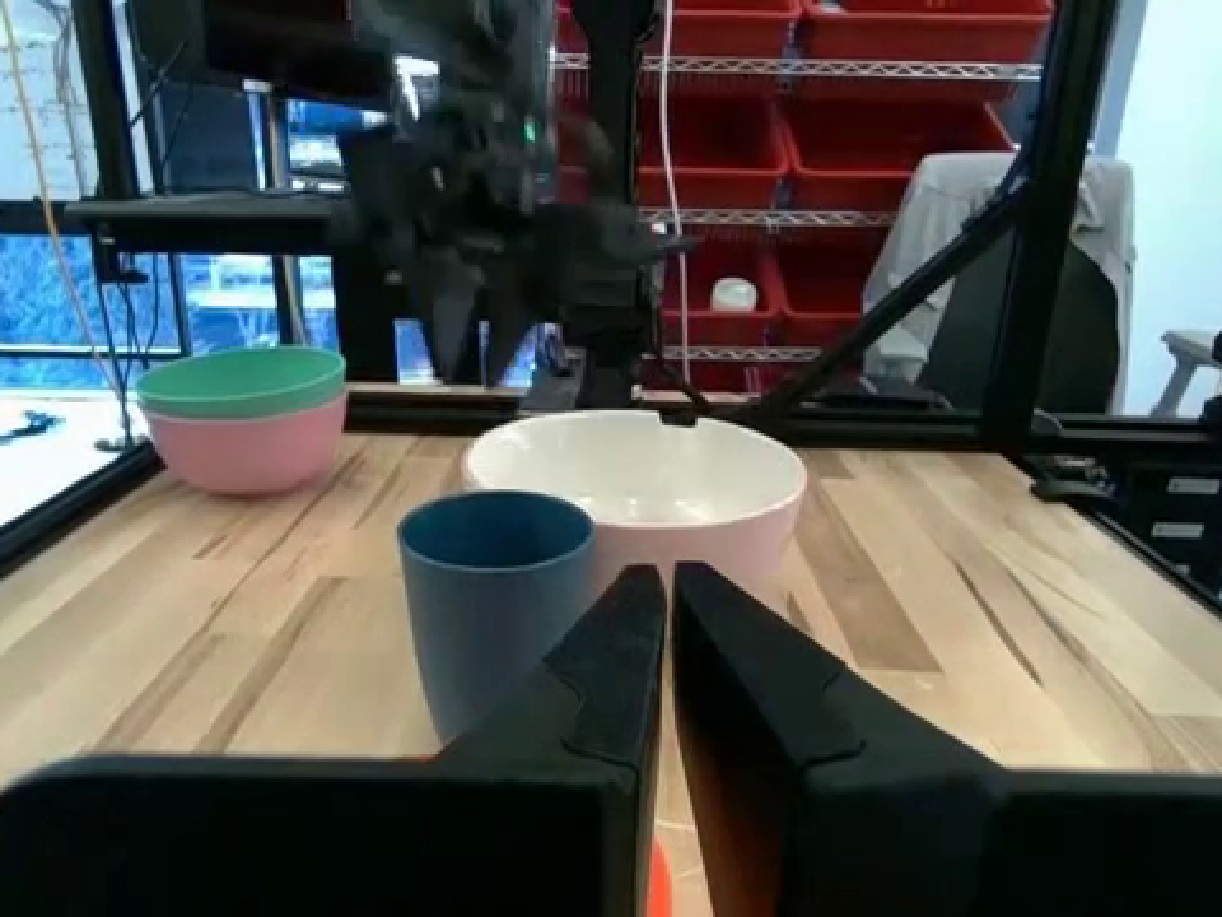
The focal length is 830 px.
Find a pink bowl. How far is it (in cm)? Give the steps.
Location: (232, 457)
Edges: (160, 458), (337, 441)
Apparent span = √((337 − 160)² + (458 − 441)²) = 178 px
Actual span ≈ 12.5 cm
Distance = focal length × actual span ÷ apparent span = 830 × 12.5 ÷ 178 = 58.3 cm
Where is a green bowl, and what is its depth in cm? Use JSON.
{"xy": [227, 373], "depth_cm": 66.6}
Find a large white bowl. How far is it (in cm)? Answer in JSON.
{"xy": [691, 492], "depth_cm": 53.8}
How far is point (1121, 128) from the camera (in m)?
2.623
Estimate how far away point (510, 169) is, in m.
0.414
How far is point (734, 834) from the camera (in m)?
0.074
